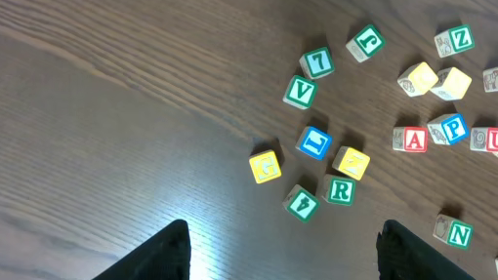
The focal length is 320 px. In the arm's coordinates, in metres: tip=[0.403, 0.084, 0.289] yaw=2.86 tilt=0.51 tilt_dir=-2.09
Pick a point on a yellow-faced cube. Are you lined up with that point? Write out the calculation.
Yellow-faced cube: at (263, 161)
Going straight down, the gripper lands at: (248, 165)
Error right in the image ≈ 0.015 m
Error up in the image ≈ 0.004 m
Image right, in the arm's axes = (cos(yaw), sin(yaw)) = (cos(2.86), sin(2.86)) = (-0.961, 0.278)
Image up, in the arm's axes = (-sin(yaw), cos(yaw)) = (-0.278, -0.961)
Move = error right × image right + error up × image up = 0.015 × (-0.961, 0.278) + 0.004 × (-0.278, -0.961) = (-0.016, 0.000) m
Goal = tip + move = (0.403, 0.084) + (-0.016, 0.000) = (0.387, 0.084) m
Distance to move = √((-0.016)² + 0.000²) = 0.016 m
Lined up (within 0.02 m)? 0.016 < 0.02, so yes
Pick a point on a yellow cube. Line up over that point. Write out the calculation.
Yellow cube: at (352, 160)
Going straight down, the gripper lands at: (248, 165)
Error right in the image ≈ 0.120 m
Error up in the image ≈ 0.007 m
Image right, in the arm's axes = (cos(yaw), sin(yaw)) = (cos(2.86), sin(2.86)) = (-0.961, 0.278)
Image up, in the arm's axes = (-sin(yaw), cos(yaw)) = (-0.278, -0.961)
Move = error right × image right + error up × image up = 0.120 × (-0.961, 0.278) + 0.007 × (-0.278, -0.961) = (-0.117, 0.027) m
Goal = tip + move = (0.403, 0.084) + (-0.117, 0.027) = (0.286, 0.111) m
Distance to move = √((-0.117)² + 0.027²) = 0.120 m
Already lined up (within 0.02 m)? 0.120 ≥ 0.02, so no
